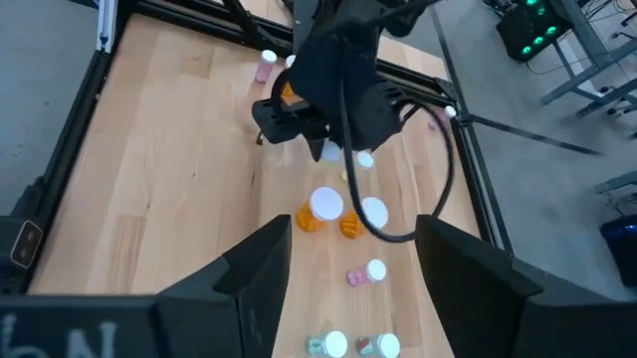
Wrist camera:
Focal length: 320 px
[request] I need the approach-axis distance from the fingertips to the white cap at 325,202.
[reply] The white cap at 325,202: 28.1cm.
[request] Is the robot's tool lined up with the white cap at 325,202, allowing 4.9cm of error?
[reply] no
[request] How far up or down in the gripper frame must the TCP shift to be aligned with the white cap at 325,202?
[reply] Move the gripper 11.9cm down.
